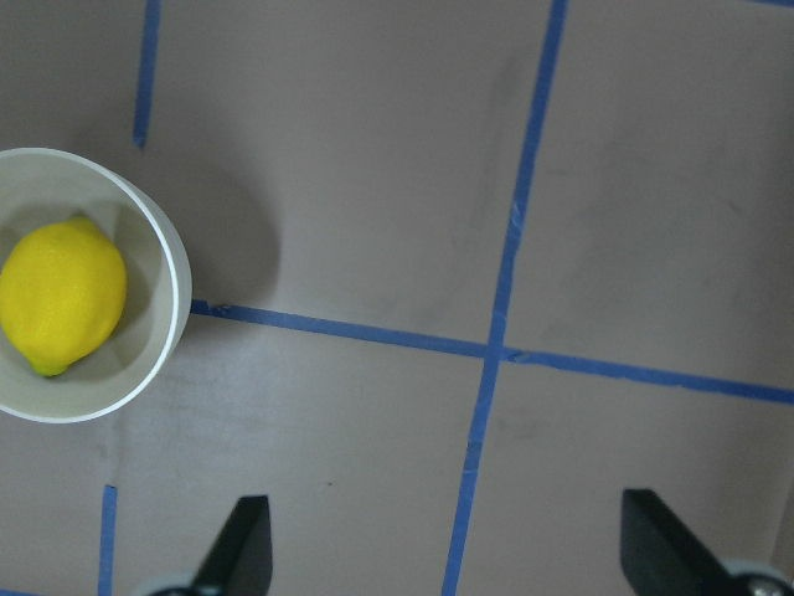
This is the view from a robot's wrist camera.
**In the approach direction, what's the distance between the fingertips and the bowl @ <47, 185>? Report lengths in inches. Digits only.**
7.5

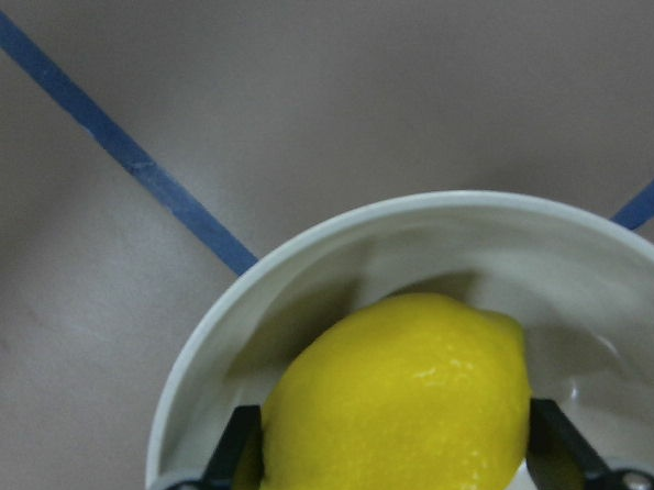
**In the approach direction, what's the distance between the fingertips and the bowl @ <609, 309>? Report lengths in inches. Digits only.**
1.0

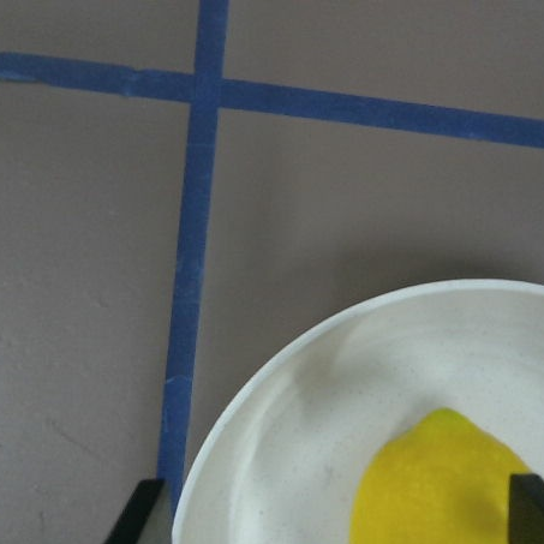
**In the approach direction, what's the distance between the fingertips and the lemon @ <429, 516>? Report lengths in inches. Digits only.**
0.4

